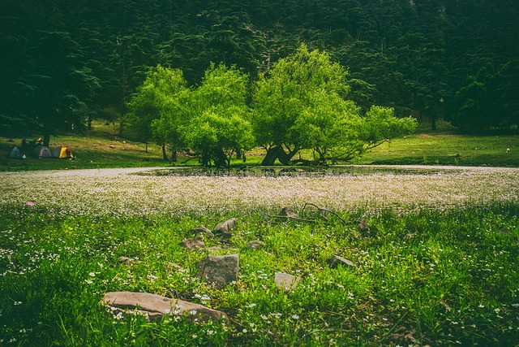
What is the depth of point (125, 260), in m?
6.682
